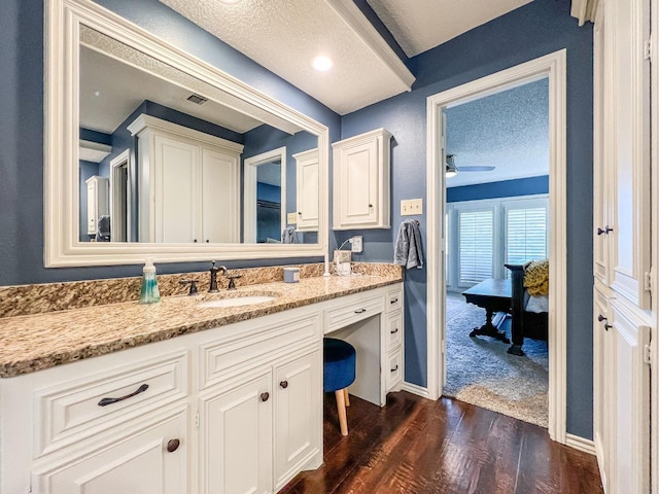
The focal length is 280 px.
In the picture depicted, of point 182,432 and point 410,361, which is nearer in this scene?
point 182,432

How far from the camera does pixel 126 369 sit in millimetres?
759

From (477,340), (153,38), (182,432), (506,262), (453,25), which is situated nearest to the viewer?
(182,432)

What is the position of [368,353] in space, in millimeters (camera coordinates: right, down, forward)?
(278, 767, 2020)

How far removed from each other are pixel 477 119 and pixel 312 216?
2.34 m

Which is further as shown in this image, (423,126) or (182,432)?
(423,126)

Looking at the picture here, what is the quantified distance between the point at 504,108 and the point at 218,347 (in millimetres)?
3454

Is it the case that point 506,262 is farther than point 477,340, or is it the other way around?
point 506,262

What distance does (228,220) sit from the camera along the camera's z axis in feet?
5.71

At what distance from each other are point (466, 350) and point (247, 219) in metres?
2.59

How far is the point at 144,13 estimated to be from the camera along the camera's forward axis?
52.4 inches

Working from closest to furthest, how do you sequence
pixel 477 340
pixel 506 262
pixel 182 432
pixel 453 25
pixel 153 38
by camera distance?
1. pixel 182 432
2. pixel 153 38
3. pixel 453 25
4. pixel 477 340
5. pixel 506 262

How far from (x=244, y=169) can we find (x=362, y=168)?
3.10ft

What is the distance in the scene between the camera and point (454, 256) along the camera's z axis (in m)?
6.69

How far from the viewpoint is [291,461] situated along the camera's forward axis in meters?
1.26

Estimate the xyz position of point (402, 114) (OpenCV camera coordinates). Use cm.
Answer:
(57, -104, 221)

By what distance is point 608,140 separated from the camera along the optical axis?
44.5 inches

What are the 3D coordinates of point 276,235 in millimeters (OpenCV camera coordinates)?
(-384, -86, 2033)

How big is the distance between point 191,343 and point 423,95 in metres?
2.20

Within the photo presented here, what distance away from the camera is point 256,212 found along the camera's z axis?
6.33ft

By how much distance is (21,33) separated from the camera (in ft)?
3.35

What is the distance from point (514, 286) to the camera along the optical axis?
2891mm

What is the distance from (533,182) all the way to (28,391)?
7331 millimetres
